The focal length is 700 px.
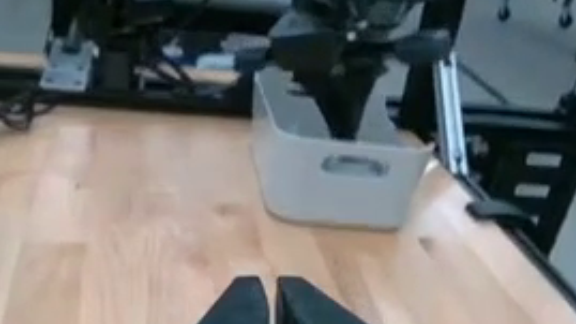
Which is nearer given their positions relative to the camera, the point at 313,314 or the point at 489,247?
the point at 313,314

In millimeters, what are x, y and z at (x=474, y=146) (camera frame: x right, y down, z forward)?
(222, -17, 875)

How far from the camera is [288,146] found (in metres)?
0.569

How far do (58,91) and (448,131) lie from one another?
430 mm

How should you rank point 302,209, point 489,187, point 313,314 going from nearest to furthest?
point 313,314 < point 302,209 < point 489,187

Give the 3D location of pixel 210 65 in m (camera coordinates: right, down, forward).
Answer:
(-0.104, -0.126, 0.909)

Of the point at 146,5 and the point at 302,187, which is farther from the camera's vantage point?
the point at 146,5

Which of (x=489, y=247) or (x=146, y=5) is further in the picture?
(x=146, y=5)

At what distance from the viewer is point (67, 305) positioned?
44.5cm

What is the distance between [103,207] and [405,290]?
0.251 meters

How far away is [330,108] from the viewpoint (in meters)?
0.618

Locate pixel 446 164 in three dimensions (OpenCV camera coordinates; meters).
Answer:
(0.166, 0.003, 0.768)

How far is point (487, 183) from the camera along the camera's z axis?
0.892 meters

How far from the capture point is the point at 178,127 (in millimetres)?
745

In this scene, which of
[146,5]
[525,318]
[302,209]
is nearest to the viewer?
[525,318]

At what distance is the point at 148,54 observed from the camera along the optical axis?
80.4cm

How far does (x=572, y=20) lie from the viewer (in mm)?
5443

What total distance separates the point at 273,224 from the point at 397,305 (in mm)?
130

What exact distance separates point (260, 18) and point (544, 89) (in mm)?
3102

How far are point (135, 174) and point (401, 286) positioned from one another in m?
0.257

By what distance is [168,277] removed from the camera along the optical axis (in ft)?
1.624

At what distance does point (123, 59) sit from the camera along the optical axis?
2.475 ft

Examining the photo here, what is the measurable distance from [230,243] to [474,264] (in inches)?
7.93
